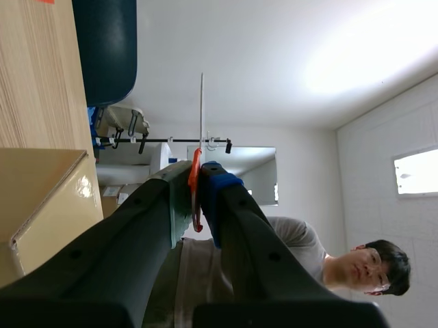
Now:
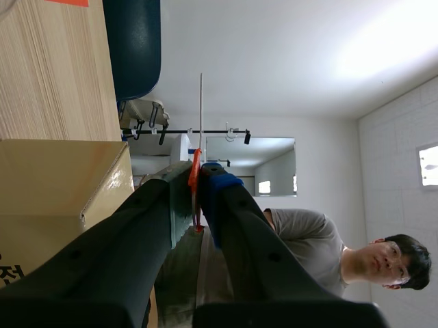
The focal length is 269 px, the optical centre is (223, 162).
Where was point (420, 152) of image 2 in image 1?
[395, 161]
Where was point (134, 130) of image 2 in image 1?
[112, 138]
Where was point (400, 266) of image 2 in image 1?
[380, 273]
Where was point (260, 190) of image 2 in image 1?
hidden
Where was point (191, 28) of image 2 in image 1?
[171, 36]
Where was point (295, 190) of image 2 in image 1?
[276, 199]
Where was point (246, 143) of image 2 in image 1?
[228, 152]
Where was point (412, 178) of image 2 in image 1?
[388, 187]
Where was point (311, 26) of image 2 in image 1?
[291, 38]
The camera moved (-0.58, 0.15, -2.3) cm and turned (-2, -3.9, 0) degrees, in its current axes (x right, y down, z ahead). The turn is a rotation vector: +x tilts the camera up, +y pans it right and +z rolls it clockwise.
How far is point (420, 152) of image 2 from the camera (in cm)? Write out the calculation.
In image 1: (395, 161)
Lens distortion: small
With the camera's turn undone = (395, 161) rotated by (2, 3.9, 0) degrees = (422, 151)
Parallax in x = 422 - 420 = 2 px, too small to triangulate
Estimated depth ≈ 192.1 cm
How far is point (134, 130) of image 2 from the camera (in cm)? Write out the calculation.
In image 1: (112, 138)
Lens distortion: small
With the camera's turn undone = (112, 138) rotated by (2, 3.9, 0) degrees = (133, 129)
Parallax in x = 133 - 134 = -1 px, too small to triangulate
Estimated depth ≈ 181.2 cm
